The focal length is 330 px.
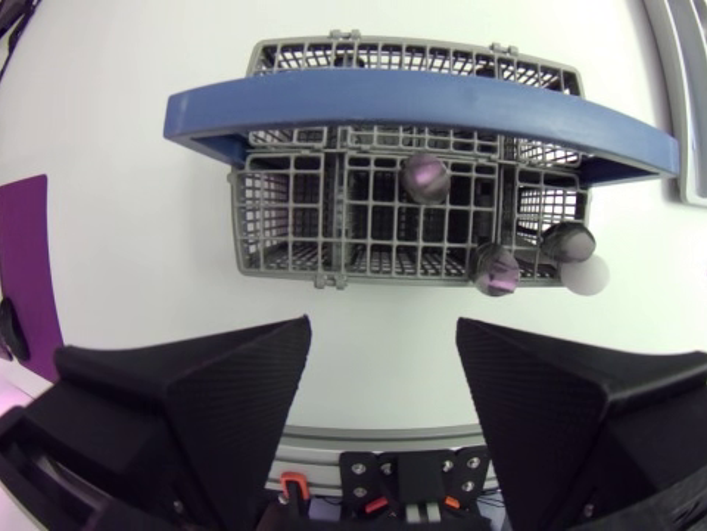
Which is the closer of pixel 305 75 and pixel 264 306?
pixel 305 75

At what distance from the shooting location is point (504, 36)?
26.0 centimetres

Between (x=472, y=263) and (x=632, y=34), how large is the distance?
0.413 metres

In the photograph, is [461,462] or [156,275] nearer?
[461,462]

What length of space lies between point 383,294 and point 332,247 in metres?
0.133

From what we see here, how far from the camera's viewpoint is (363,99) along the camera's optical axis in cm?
8.2

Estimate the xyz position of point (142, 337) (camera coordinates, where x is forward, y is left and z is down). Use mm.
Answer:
(348, 263, 92)

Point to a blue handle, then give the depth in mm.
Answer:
(413, 108), 81 mm

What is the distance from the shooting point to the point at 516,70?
0.541ft

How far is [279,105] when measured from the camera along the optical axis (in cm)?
8.6

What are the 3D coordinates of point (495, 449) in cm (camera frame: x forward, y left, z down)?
(7.0, -3.4, 4.7)

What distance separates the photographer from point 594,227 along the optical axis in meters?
0.286

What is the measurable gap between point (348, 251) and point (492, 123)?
12.8cm

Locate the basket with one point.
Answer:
(367, 207)

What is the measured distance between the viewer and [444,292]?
0.310 metres

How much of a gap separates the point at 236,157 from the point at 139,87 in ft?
0.896

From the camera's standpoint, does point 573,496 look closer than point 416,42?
Yes

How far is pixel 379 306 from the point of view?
1.039 feet

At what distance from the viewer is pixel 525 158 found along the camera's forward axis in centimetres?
17.6
